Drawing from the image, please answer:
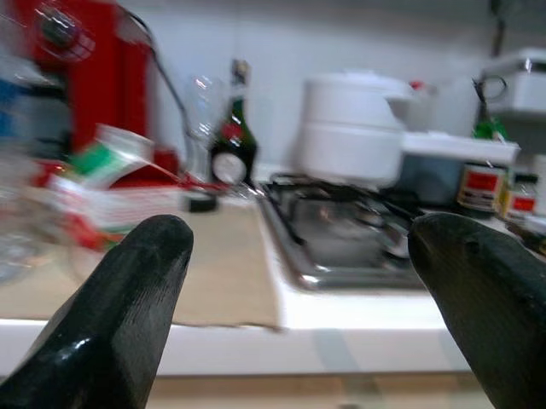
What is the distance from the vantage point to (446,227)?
0.085m

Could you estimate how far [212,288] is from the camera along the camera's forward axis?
26.3cm

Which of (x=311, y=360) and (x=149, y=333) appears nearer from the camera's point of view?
(x=149, y=333)

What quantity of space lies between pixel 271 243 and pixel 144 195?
0.174 metres

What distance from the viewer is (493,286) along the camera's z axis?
0.066 m

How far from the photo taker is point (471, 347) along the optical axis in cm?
7.6

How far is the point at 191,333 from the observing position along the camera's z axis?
0.219 meters

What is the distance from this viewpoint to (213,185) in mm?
607

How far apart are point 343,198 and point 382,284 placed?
30.2 cm

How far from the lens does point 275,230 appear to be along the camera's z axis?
0.411 meters

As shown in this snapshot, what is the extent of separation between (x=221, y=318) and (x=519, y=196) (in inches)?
23.61

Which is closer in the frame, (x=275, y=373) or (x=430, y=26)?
(x=275, y=373)

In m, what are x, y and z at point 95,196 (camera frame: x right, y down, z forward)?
(-0.124, -0.001, 0.237)

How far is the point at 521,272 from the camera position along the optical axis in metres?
0.063

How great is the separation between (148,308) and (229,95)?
2.022 feet

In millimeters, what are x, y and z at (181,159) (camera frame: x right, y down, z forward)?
(-184, -75, 684)

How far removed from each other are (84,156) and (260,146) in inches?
20.53

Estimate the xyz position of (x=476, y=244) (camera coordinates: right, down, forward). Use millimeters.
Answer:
(44, 10, 73)

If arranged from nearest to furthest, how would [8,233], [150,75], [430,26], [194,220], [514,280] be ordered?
[514,280], [8,233], [194,220], [150,75], [430,26]

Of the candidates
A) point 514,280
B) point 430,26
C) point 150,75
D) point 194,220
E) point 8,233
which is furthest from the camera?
point 430,26

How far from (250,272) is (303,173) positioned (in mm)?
355

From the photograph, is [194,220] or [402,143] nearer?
[194,220]

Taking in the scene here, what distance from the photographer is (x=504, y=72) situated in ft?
2.481
